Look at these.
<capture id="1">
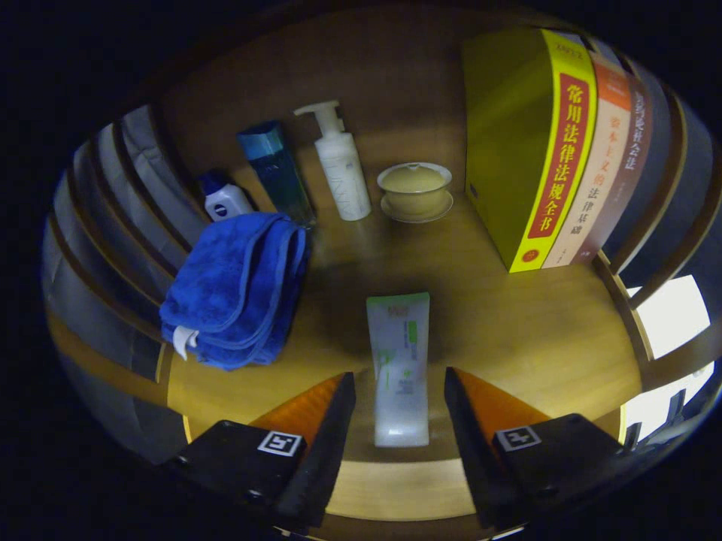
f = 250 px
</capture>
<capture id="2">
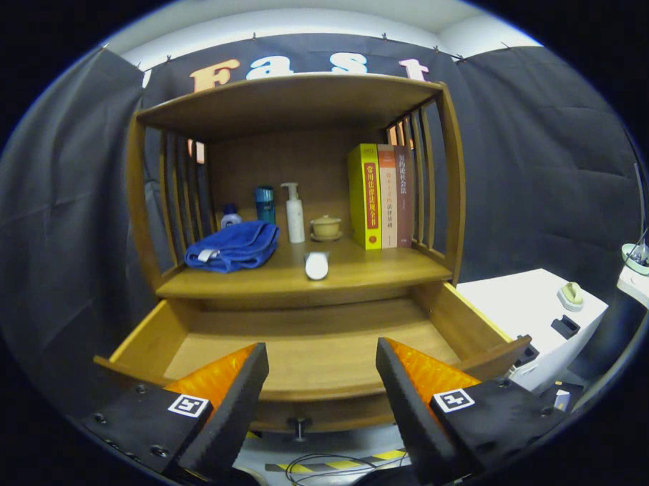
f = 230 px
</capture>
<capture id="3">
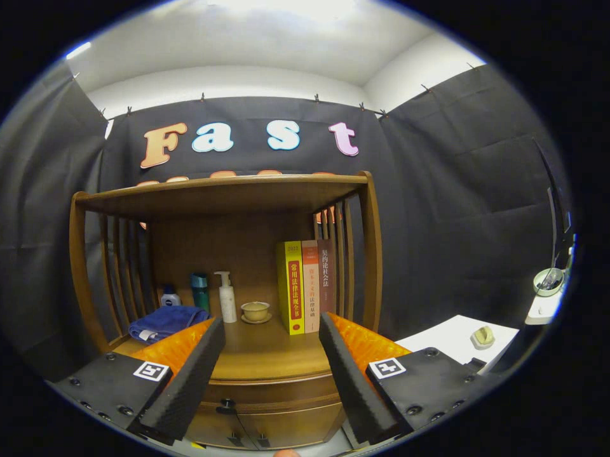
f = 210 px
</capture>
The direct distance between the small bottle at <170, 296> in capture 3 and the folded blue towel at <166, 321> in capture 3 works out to 0.167 m.
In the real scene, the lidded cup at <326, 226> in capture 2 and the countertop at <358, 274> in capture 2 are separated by 0.252 m, point to point.
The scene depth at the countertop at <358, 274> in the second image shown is 0.402 m.
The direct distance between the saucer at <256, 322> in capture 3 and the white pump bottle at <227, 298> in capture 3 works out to 0.123 m.
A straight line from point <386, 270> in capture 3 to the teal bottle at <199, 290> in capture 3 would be 1.163 m long.
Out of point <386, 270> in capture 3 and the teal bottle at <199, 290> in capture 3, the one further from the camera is point <386, 270> in capture 3.
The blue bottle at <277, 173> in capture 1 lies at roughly 0.264 m from the camera.
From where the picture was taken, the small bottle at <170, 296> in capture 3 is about 0.500 m away.
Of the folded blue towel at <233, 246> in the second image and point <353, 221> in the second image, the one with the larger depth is point <353, 221> in the second image.
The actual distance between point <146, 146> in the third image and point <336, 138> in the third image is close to 1.304 m.
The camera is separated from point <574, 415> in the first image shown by 0.050 m.
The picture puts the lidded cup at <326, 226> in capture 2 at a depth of 0.621 m.
